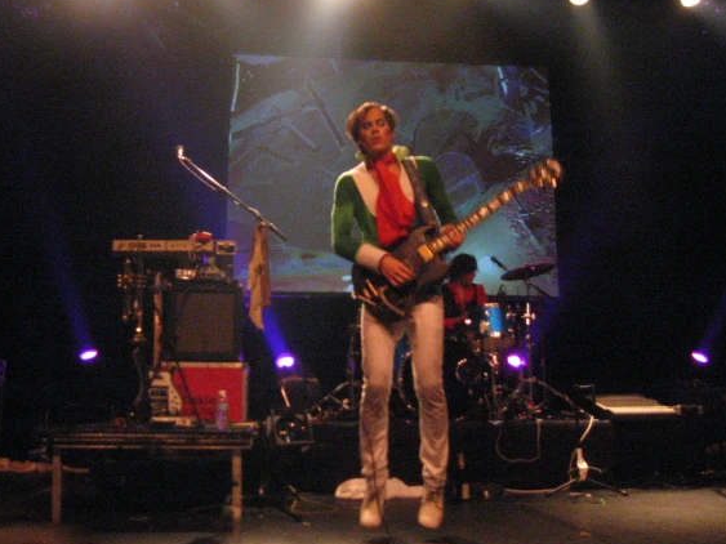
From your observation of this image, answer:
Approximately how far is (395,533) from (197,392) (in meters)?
2.84

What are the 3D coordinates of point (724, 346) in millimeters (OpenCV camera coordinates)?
(4872, 1006, 9956)

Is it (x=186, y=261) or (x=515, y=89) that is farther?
(x=515, y=89)

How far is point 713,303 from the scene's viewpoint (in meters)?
10.1

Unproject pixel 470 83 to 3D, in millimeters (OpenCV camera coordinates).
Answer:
(1403, -2490, 9568)

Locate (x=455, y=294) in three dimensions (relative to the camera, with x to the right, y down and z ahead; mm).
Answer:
(924, 227, 7227)

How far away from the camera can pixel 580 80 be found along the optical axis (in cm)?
1021

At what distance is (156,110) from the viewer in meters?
9.35

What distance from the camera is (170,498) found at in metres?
5.60

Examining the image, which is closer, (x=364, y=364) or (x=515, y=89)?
(x=364, y=364)

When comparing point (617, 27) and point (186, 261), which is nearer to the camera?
point (186, 261)

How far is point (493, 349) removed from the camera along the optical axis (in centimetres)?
736

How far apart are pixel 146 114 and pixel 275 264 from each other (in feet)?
8.76

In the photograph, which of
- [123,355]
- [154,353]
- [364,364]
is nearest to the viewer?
[364,364]

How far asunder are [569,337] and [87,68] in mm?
7307

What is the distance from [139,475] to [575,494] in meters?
3.72

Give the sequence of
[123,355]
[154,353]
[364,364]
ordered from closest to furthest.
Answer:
1. [364,364]
2. [154,353]
3. [123,355]

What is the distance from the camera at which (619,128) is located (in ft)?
33.4

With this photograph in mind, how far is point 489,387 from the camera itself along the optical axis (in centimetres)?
732

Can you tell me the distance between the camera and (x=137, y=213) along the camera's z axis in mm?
9176

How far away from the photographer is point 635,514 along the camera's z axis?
4811mm

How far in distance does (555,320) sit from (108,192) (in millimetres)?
6135

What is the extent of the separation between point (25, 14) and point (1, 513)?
242 inches
